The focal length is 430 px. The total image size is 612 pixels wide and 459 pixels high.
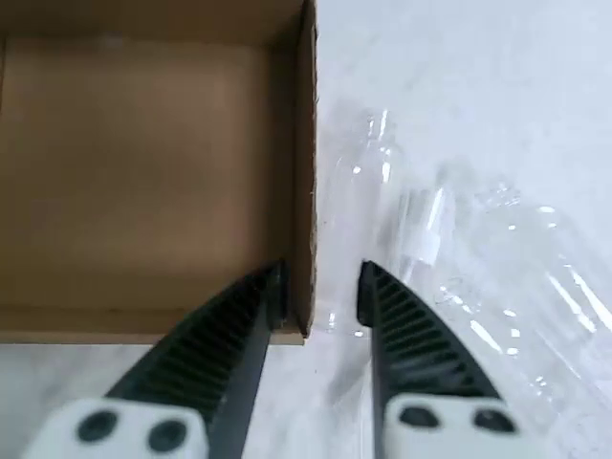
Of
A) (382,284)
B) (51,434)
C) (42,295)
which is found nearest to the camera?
(51,434)

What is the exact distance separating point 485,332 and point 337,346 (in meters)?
0.085

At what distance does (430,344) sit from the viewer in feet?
0.323

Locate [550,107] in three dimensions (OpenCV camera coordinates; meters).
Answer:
(0.142, -0.074, 0.261)

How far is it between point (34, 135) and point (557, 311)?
1.001 ft

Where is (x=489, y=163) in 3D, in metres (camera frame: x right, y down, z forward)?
(0.102, -0.039, 0.252)

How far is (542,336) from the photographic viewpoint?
245 mm

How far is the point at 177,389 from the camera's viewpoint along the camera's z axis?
0.085 m

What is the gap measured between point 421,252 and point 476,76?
0.113 meters

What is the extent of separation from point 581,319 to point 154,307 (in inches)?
9.50

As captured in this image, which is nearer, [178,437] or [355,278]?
[178,437]

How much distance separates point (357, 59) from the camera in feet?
0.819

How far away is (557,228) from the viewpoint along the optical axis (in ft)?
0.833

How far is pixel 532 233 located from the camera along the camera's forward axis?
251 millimetres

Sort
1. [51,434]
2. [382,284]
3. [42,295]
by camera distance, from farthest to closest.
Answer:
[42,295], [382,284], [51,434]

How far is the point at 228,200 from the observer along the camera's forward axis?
9.52 inches

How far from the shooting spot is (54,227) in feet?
0.751

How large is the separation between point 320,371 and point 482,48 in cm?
21.3

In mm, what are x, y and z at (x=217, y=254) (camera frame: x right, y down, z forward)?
(-54, 14, 239)

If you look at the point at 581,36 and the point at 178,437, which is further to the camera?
the point at 581,36

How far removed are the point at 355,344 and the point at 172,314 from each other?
3.91 inches

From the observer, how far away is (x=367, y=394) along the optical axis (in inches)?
9.32
